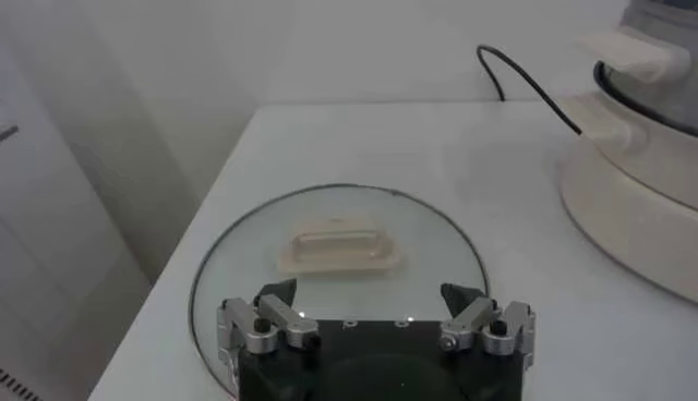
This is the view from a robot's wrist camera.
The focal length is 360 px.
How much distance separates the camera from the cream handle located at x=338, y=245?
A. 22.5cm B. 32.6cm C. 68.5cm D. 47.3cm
B. 32.6cm
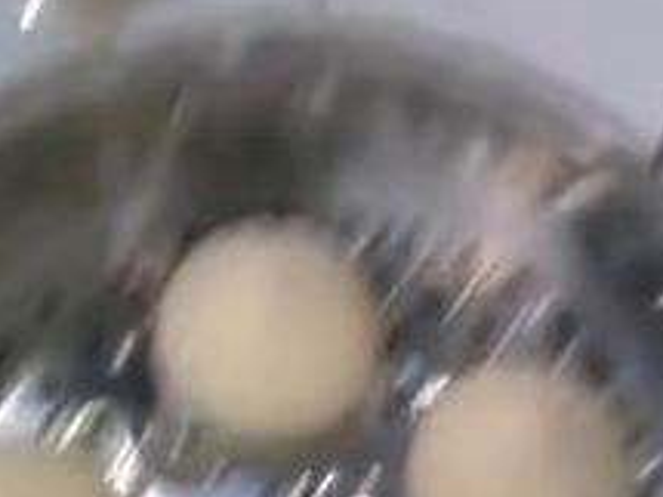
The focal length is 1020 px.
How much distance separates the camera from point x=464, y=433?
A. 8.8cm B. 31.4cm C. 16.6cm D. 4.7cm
B. 31.4cm
